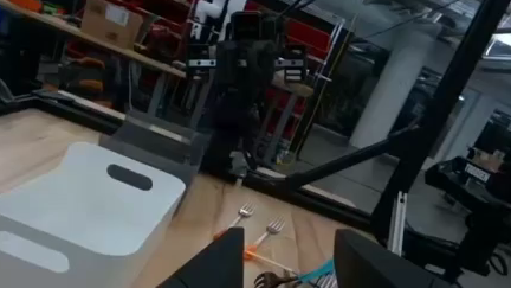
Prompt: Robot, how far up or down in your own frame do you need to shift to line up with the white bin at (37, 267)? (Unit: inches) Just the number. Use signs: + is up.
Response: -4.0

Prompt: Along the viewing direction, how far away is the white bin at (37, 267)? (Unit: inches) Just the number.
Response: 11.2

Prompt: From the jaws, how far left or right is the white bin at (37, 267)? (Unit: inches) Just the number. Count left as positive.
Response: +7.0

